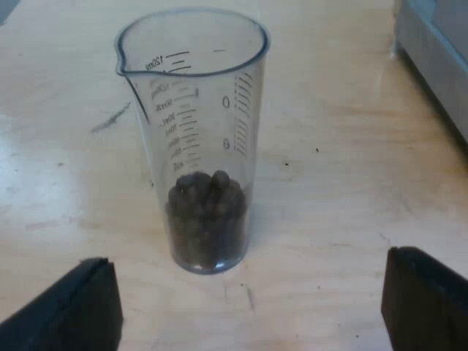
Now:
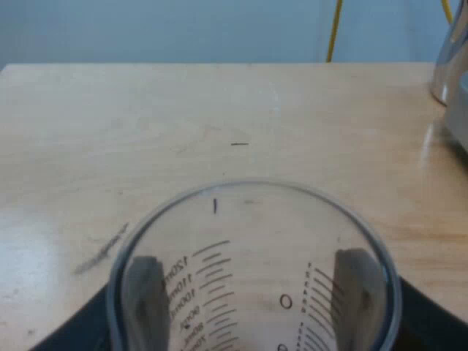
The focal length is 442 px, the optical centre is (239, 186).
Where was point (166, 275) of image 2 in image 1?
[149, 63]
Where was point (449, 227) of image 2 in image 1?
[383, 106]
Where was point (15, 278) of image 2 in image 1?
[47, 134]
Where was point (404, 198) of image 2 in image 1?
[352, 87]
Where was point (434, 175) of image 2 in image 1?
[380, 72]
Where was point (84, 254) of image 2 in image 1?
[97, 121]
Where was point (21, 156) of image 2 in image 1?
[43, 58]
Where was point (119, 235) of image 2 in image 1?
[124, 109]
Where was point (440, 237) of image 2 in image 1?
[375, 112]
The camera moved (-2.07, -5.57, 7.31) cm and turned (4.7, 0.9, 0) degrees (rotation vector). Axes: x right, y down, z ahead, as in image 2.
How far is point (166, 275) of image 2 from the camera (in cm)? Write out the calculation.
Match in image 1: (149, 63)
Lens distortion: small
Corrected for the turn = (149, 63) rotated by (-4.7, -0.9, 0) degrees = (144, 101)
Disparity in y = 101 - 275 = -174 px
Pixels from centre = 101 - 186 = -85 px
Depth = (focal length * move down - pixels from centre * move ahead) / disparity = (442 * (-5.57) - (-85) * 7.31) / (-174) = (-2461.94 - (-621.35)) / (-174) = -1840.59 / (-174) = 10.6 cm
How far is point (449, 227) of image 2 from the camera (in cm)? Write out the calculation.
Match in image 1: (383, 106)
Lens distortion: small
Corrected for the turn = (383, 106) rotated by (-4.7, -0.9, 0) degrees = (374, 143)
Disparity in y = 143 - 227 = -84 px
Pixels from centre = 143 - 186 = -43 px
Depth = (focal length * move down - pixels from centre * move ahead) / disparity = (442 * (-5.57) - (-43) * 7.31) / (-84) = (-2461.94 - (-314.33)) / (-84) = -2147.61 / (-84) = 25.6 cm
